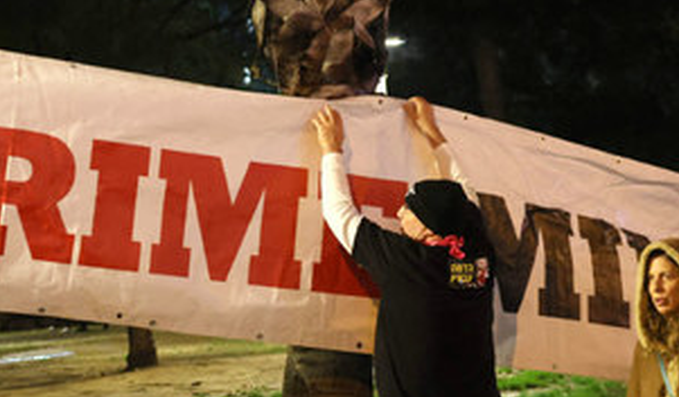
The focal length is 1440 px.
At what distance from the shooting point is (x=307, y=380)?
5.89 meters

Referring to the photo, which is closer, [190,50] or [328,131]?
[328,131]

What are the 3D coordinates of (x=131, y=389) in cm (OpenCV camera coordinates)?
(-267, 246, 1839)

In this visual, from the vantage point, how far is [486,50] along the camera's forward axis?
81.7ft

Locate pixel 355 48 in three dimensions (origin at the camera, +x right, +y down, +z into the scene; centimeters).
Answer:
(6, -62, 601)

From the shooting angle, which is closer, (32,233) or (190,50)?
(32,233)

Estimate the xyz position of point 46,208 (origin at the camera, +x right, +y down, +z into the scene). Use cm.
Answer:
(-108, 4, 525)

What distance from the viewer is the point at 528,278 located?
6010 mm

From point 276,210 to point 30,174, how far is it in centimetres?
95

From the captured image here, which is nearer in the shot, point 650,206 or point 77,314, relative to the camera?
point 77,314

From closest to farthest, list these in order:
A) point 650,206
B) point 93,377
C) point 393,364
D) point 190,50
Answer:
point 393,364 < point 650,206 < point 93,377 < point 190,50

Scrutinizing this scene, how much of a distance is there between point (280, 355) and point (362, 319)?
16.7 m

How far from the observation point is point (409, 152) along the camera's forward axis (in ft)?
19.0

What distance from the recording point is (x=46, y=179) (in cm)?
527

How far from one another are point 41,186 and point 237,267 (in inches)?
31.9

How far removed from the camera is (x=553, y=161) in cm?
619

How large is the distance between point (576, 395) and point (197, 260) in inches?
403

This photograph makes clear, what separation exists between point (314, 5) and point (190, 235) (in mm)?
1212

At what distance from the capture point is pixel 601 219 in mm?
6240

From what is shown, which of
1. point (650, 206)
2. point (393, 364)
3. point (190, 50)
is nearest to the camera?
point (393, 364)

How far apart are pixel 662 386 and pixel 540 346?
0.95 m

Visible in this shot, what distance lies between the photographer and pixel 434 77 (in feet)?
99.1

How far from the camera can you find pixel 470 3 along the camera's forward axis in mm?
24375
